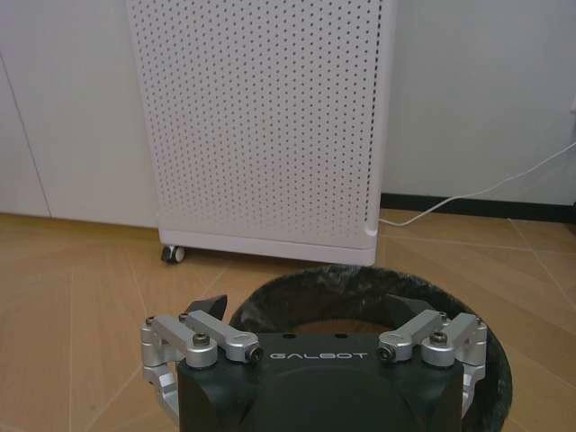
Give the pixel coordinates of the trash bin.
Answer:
(379, 296)

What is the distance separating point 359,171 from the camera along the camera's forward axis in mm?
733

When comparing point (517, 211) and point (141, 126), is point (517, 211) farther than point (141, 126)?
Yes

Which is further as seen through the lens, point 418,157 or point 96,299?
point 418,157

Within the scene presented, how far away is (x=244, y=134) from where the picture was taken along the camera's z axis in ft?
2.517

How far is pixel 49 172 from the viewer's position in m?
1.017

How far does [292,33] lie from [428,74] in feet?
2.028

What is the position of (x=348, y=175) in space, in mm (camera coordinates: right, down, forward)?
(124, -96, 741)

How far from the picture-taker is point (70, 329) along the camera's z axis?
713mm

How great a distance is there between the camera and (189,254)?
1002 millimetres

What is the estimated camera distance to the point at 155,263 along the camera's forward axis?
0.962m

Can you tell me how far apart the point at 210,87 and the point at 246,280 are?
1.479ft

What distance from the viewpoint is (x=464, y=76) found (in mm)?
1073

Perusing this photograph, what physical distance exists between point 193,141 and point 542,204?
110.5 centimetres

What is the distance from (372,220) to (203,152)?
1.346ft

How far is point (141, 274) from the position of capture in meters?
0.904

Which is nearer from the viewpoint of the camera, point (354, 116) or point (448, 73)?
point (354, 116)

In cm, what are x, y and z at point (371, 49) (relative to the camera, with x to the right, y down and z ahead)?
(15.0, -31.3, 64.2)
